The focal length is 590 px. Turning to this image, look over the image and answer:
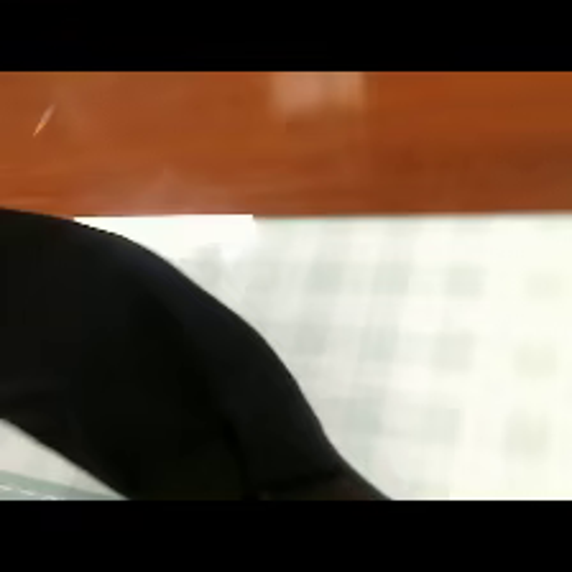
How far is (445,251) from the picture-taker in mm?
621

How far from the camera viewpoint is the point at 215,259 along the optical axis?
72.0 centimetres

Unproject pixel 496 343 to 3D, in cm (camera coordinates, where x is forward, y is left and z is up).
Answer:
(57.7, -24.4, -2.5)

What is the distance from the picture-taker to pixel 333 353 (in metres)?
0.631

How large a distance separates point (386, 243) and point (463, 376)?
0.167 m

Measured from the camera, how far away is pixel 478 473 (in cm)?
55.3

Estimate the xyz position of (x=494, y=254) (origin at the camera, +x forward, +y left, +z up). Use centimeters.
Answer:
(60.2, -25.2, 6.6)

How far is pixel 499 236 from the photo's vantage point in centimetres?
60.5

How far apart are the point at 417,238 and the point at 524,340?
153mm

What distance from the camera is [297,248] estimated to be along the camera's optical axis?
683mm

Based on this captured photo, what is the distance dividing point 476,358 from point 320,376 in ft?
0.517

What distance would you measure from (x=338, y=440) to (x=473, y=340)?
16.9 cm

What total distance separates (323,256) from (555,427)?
0.954 ft

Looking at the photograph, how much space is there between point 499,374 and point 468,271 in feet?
0.361

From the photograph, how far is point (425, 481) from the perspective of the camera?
0.567m

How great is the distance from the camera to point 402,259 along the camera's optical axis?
0.635 metres

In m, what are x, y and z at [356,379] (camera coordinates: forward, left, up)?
(0.615, -0.113, -0.065)

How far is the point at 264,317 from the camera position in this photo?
2.202ft
